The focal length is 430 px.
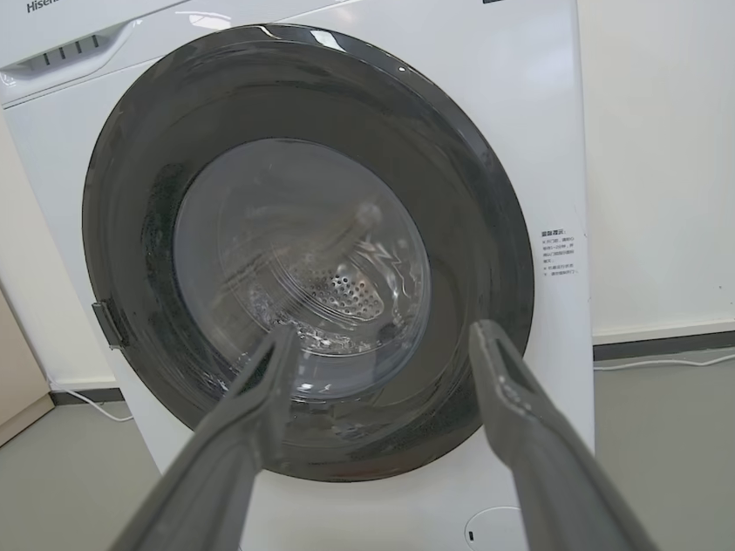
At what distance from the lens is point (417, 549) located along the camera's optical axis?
0.52m

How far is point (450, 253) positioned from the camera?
1.171 ft

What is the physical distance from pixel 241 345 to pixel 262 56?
1.034ft

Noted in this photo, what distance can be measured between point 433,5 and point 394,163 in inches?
5.05

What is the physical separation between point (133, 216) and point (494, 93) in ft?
1.23

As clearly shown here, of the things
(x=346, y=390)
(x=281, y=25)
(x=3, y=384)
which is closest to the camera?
(x=281, y=25)

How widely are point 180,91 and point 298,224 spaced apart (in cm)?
16.1

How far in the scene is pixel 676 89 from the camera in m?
0.64

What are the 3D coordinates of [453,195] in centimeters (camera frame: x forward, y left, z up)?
(33.6, -7.1, 6.4)

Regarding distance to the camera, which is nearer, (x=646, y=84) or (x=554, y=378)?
(x=554, y=378)

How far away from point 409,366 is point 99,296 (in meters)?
0.35

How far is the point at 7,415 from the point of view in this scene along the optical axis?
99.9 centimetres

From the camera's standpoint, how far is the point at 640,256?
2.480 feet

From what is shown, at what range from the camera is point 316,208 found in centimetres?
42.5

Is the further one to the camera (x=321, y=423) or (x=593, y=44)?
(x=593, y=44)

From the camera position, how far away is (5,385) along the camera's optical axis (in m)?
1.01

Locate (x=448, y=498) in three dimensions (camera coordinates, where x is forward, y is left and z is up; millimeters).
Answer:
(484, -94, -256)

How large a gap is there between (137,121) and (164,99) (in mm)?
38

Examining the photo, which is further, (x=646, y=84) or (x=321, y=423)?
(x=646, y=84)

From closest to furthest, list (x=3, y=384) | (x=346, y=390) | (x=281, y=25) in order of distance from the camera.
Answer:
(x=281, y=25)
(x=346, y=390)
(x=3, y=384)

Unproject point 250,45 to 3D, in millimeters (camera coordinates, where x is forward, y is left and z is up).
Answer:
(332, 93, 184)

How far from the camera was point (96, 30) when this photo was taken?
1.266 feet

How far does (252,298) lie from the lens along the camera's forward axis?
49.0cm
